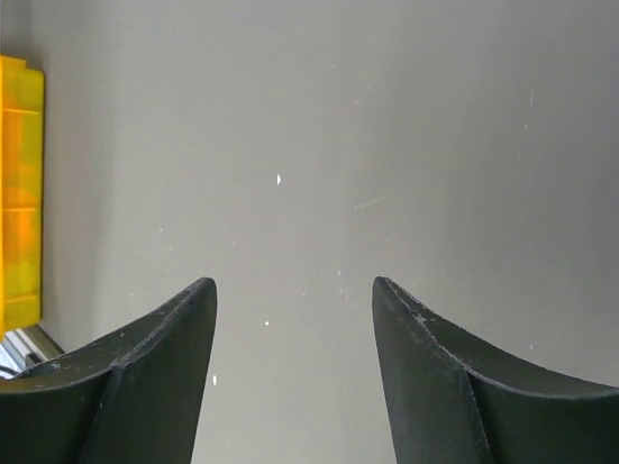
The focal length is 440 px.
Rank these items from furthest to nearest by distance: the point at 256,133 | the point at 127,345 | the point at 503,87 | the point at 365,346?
1. the point at 256,133
2. the point at 365,346
3. the point at 503,87
4. the point at 127,345

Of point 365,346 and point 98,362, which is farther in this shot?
point 365,346

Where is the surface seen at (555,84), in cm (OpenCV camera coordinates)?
(11.1, -6.7, 19.8)

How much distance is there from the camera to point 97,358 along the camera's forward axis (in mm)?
80

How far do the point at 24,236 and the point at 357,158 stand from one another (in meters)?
0.507

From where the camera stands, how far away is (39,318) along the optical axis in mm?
618

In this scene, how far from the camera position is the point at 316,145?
0.934ft

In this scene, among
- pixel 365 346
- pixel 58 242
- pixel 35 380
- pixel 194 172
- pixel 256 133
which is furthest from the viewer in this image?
pixel 58 242

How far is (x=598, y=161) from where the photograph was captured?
0.191 m

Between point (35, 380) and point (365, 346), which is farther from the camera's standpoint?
point (365, 346)

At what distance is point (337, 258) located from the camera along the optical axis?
0.283 m

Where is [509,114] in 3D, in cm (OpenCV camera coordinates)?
(9.6, -5.7, 21.1)

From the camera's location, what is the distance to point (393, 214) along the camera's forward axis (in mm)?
255

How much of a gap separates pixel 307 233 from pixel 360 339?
77mm

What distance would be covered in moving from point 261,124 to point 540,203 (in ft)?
0.624

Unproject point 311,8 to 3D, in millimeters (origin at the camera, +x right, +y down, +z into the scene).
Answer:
(1, -142, 277)

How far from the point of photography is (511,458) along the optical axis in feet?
0.188

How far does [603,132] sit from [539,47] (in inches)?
1.89

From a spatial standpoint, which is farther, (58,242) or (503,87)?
(58,242)

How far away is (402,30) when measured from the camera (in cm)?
24.0

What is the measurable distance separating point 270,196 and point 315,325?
9.6 cm

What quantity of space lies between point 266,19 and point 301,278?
18.1cm

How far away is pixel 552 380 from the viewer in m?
0.070
